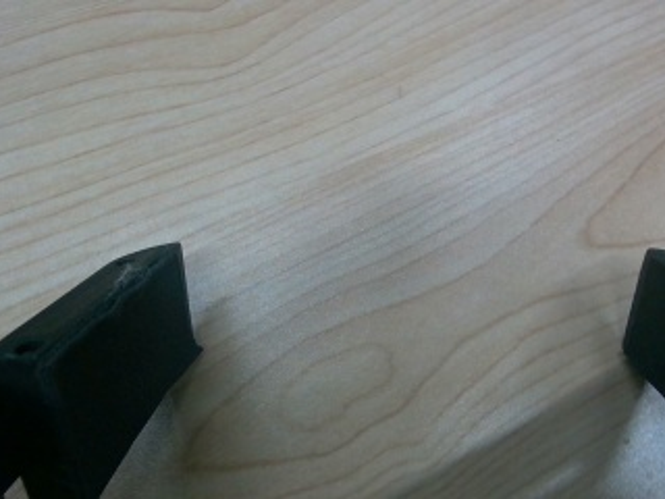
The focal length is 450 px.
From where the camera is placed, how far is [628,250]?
100 mm

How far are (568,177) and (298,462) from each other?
0.091 metres

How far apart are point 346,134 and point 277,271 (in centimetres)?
4.2

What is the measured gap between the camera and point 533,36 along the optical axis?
0.130 meters

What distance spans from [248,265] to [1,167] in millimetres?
72

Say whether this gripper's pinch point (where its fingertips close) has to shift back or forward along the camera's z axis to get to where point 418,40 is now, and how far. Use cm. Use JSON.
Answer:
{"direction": "forward", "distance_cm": 1.9}

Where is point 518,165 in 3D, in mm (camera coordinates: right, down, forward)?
(47, -21, 111)

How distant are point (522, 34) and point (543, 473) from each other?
11.9cm

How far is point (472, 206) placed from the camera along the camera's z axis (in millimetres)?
107

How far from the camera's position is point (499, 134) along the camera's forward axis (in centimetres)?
11.6

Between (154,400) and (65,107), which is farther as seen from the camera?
(65,107)

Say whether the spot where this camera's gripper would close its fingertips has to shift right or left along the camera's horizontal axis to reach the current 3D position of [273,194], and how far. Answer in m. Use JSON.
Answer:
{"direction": "left", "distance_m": 0.032}

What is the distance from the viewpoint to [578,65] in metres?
0.124

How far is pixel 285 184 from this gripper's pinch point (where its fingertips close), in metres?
0.038

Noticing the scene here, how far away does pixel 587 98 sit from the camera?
11.9 cm

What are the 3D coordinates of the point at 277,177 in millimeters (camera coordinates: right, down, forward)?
(-13, -18, 115)

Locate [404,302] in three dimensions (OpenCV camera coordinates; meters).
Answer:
(0.016, 0.012, 0.099)

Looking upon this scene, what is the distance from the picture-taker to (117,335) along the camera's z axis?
67mm

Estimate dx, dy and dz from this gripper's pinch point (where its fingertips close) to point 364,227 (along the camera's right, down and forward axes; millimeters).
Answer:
(-10, -13, -5)

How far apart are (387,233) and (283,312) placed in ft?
0.099

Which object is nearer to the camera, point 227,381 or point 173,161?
point 227,381

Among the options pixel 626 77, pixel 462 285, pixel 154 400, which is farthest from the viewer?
pixel 626 77

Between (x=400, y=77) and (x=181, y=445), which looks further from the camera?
(x=400, y=77)

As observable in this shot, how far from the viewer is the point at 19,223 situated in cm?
11.4

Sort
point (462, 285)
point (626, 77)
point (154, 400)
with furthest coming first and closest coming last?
point (626, 77) → point (462, 285) → point (154, 400)

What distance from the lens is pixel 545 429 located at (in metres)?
0.086
